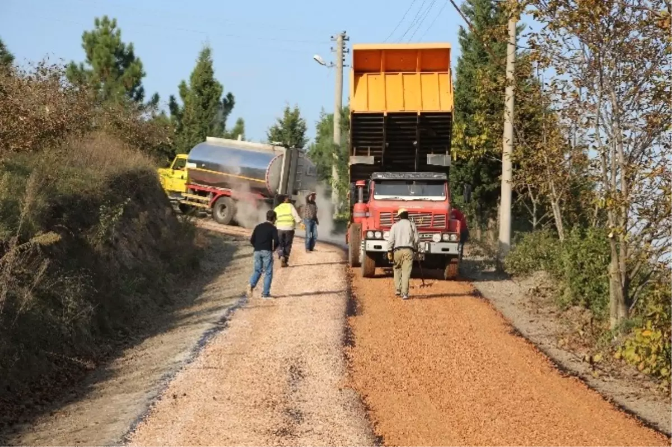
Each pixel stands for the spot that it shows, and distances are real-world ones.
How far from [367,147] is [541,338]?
8746mm

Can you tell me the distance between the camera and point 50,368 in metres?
13.6

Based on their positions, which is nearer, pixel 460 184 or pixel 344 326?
pixel 344 326

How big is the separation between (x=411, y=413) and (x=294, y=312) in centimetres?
726

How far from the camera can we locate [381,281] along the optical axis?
22.8 m

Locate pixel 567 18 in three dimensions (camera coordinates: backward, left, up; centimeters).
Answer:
(-1533, -352, 313)

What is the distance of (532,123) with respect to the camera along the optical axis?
2497 cm

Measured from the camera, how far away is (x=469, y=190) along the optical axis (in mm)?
24094

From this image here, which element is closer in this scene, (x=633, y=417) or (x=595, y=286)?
(x=633, y=417)

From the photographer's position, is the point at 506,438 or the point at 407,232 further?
the point at 407,232

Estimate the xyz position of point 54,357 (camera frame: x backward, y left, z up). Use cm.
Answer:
(-1401, 392, -187)

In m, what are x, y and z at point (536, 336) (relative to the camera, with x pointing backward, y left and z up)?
(-17.41, -3.47, -1.96)

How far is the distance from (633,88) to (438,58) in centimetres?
950

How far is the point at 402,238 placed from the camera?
2028cm

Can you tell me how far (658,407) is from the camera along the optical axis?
12625 mm

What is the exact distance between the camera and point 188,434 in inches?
399

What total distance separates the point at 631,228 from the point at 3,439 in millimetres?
9558

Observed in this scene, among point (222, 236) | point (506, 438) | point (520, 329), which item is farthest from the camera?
point (222, 236)

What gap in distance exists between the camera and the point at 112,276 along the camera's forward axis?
63.5 ft

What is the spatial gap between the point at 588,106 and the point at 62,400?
31.0 ft

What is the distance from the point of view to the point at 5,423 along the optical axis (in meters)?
11.2

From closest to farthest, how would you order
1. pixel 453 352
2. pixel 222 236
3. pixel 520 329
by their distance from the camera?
pixel 453 352, pixel 520 329, pixel 222 236

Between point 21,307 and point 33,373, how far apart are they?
1.04 metres
